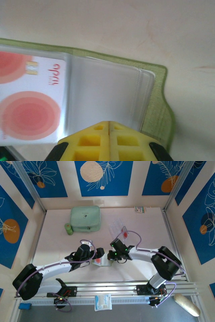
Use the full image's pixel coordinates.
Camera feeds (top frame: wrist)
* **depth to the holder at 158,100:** 9.5 cm
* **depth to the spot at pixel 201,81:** 8.1 cm
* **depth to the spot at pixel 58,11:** 13.5 cm
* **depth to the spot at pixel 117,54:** 10.8 cm
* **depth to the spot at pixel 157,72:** 9.3 cm
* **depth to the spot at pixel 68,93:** 13.4 cm
